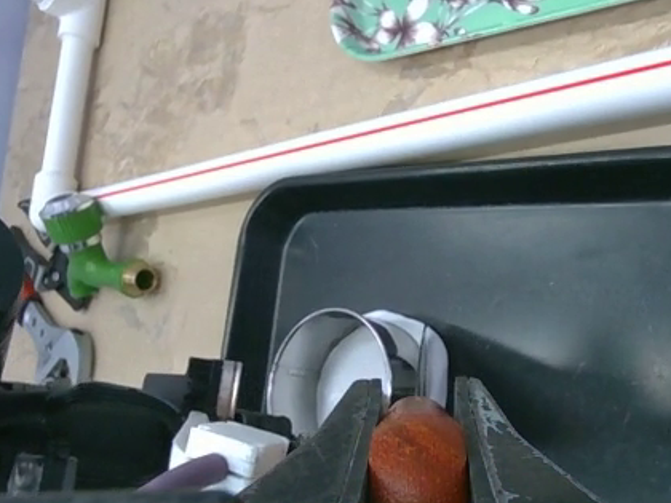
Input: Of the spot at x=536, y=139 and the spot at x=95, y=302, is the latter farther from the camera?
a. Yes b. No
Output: a
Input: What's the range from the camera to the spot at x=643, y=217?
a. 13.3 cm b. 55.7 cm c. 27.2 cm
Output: c
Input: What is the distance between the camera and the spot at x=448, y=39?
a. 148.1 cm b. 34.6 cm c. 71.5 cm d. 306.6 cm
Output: b
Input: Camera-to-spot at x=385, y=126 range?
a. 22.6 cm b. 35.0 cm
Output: b
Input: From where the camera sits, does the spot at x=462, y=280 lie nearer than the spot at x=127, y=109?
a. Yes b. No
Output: a
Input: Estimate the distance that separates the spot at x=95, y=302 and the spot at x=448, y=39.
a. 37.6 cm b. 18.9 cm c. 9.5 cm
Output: a
